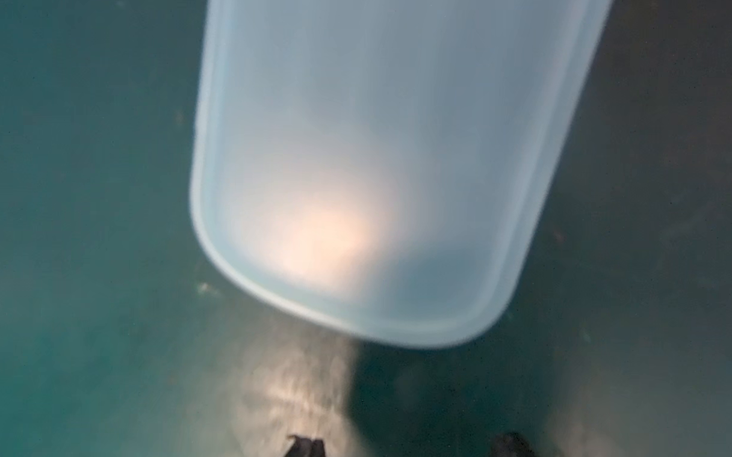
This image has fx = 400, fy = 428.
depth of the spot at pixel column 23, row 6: 12.3 cm.
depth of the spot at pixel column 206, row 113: 11.4 cm.
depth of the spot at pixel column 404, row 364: 10.6 cm.
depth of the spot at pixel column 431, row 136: 10.4 cm.
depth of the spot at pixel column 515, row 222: 10.0 cm.
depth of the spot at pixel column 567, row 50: 9.8 cm.
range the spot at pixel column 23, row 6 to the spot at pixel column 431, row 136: 12.0 cm.
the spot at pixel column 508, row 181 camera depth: 10.1 cm.
